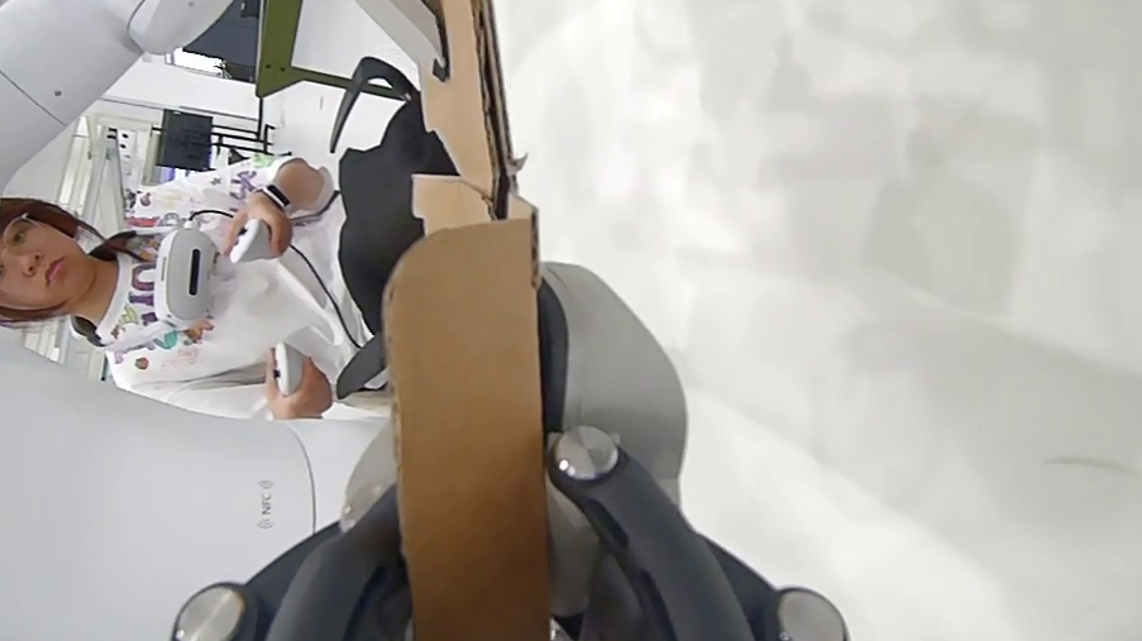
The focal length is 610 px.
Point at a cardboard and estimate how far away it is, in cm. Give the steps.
Location: (458, 306)
Opposite edges: (396, 269), (537, 264)
Size in pixels = √((537 − 396)² + (269 − 264)²) = 141 px
Actual size ≈ 1.9 cm
Depth = focal length × actual size ÷ size in pixels = 610 × 1.9 ÷ 141 = 8.2 cm
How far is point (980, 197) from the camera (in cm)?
20.3
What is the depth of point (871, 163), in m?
0.24
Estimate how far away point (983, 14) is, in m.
0.20
